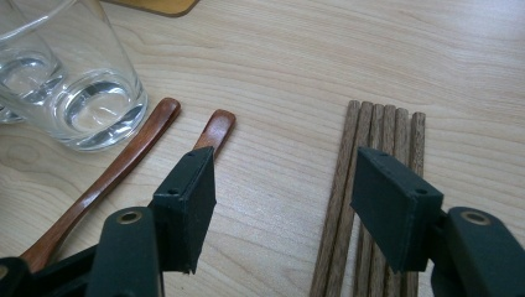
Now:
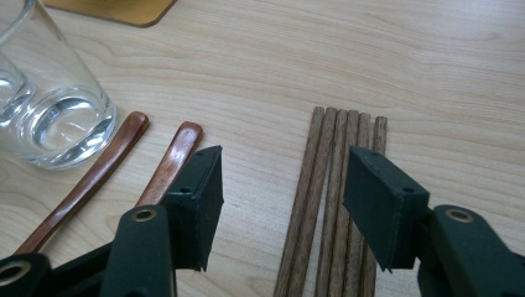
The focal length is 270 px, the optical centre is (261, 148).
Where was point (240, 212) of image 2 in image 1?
[275, 201]
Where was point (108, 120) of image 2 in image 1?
[139, 107]
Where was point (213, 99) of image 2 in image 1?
[245, 89]
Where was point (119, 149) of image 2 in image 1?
[151, 134]
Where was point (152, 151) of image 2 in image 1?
[184, 138]
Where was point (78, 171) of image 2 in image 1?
[109, 154]
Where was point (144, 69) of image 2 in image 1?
[174, 58]
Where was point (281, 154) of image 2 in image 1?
[316, 145]
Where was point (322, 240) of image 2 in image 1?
[361, 234]
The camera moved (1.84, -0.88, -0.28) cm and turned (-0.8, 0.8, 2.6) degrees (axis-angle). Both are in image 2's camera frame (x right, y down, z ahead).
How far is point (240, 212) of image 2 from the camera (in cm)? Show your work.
Same point in image 1: (275, 201)
Lens distortion: small
Corrected for the turn = (275, 201) rotated by (0.8, -0.8, -2.6) degrees = (273, 196)
Disparity in x = 273 - 240 = 33 px
Pixels from centre = 273 - 261 = 12 px
Depth = (focal length · move right - pixels from centre · move ahead) / disparity = (270 · 1.84 - 12 · (-0.28)) / 33 = (496.8 - (-3.36)) / 33 = 500.16 / 33 = 15.2 cm
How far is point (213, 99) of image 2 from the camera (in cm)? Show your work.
Same point in image 1: (245, 89)
Lens distortion: small
Corrected for the turn = (245, 89) rotated by (0.8, -0.8, -2.6) degrees = (238, 86)
Disparity in x = 238 - 213 = 25 px
Pixels from centre = 238 - 261 = -23 px
Depth = (focal length · move right - pixels from centre · move ahead) / disparity = (270 · 1.84 - (-23) · (-0.28)) / 25 = (496.8 - 6.44) / 25 = 490.36 / 25 = 19.6 cm
